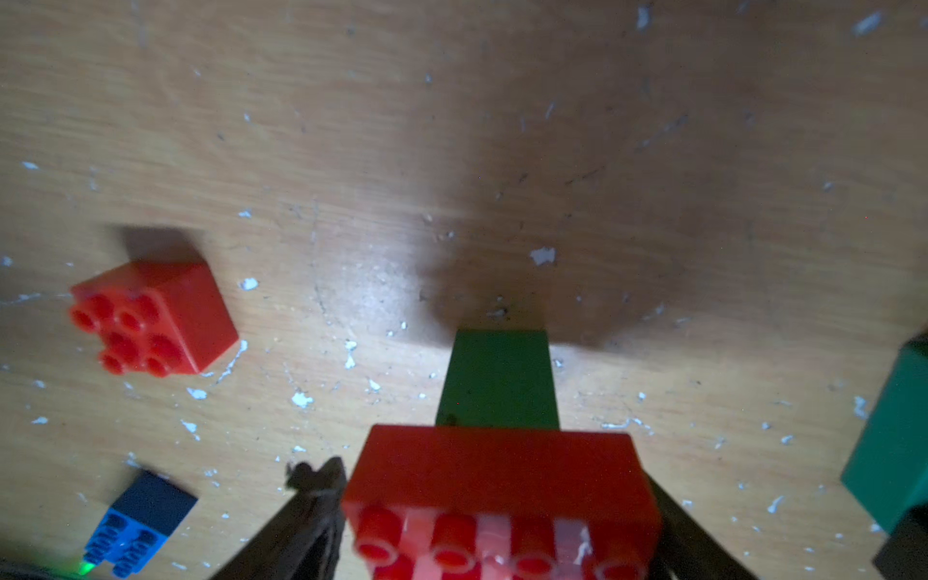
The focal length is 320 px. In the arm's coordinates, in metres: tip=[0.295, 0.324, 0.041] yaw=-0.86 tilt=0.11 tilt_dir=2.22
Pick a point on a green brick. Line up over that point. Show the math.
Green brick: pixel (498, 391)
Where the gripper would land: (480, 387)
Gap right in the image ≈ 0.007 m
Gap up in the image ≈ 0.023 m
Image right, in the arm's axes = (cos(yaw), sin(yaw)) = (cos(-0.86), sin(-0.86)) = (0.652, -0.758)
Image up, in the arm's axes = (-sin(yaw), cos(yaw)) = (0.758, 0.652)
Move = gap right * image right + gap up * image up = 0.007 * (0.652, -0.758) + 0.023 * (0.758, 0.652) = (0.022, 0.010) m
Target = tip + move = (0.295, 0.324) + (0.022, 0.010) = (0.317, 0.334) m
Length of the move = sqrt(0.022^2 + 0.010^2) = 0.024 m
Lined up already (within 0.02 m)? 0.024 >= 0.02, so no
